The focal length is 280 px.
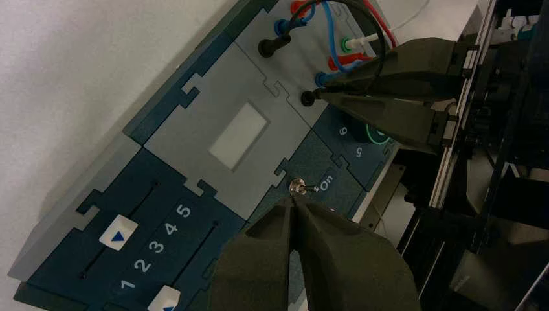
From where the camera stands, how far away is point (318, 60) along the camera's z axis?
245 mm

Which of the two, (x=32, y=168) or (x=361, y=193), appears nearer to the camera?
(x=32, y=168)

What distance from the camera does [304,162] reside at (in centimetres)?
25.1

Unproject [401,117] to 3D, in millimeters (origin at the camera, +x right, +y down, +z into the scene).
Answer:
(72, -22, 158)

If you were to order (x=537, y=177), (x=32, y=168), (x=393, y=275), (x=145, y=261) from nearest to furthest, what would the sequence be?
(x=393, y=275) → (x=145, y=261) → (x=32, y=168) → (x=537, y=177)

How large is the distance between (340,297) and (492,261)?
57.1 cm

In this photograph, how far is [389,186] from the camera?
0.60m

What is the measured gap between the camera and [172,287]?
7.82 inches

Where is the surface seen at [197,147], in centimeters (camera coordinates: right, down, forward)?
(-5.4, -0.7, 19.9)

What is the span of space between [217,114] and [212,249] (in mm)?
103

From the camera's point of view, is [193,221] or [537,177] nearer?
[193,221]

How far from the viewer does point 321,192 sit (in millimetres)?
267

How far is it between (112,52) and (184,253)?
17.7 cm

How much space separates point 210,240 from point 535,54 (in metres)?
0.22

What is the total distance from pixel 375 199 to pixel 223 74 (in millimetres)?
493

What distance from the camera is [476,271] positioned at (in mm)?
448

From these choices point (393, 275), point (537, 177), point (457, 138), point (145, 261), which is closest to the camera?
point (393, 275)

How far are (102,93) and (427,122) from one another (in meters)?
0.24

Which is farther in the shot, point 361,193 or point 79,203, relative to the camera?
point 361,193

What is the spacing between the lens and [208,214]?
0.21 meters

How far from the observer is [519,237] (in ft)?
1.72

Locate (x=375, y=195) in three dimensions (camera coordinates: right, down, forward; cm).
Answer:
(22.0, 8.4, 60.2)

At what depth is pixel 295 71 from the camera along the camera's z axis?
0.23 metres
